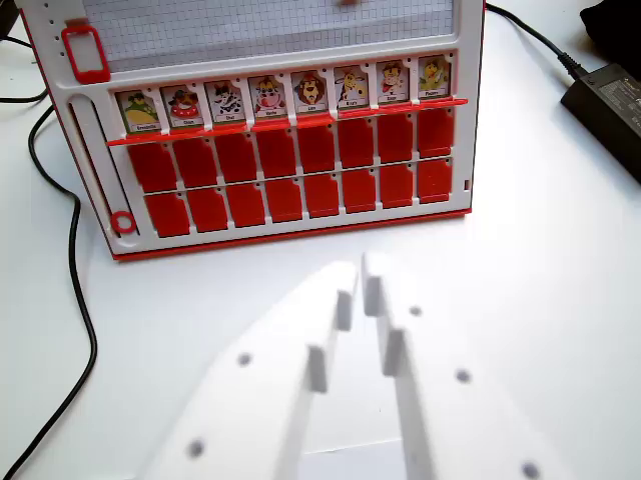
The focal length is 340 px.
the white table located at (541, 261) depth from viewpoint: 29cm
farther of the red-and-white game board located at (91, 170) and the black power brick located at (611, 105): The black power brick
depth to the grey gridded panel located at (270, 25): 24cm
which nearer pixel (22, 61) or pixel (56, 441): Pixel (56, 441)
pixel (304, 244) camera range: 30cm
more distant of pixel (298, 347) / pixel (511, 326): Pixel (511, 326)
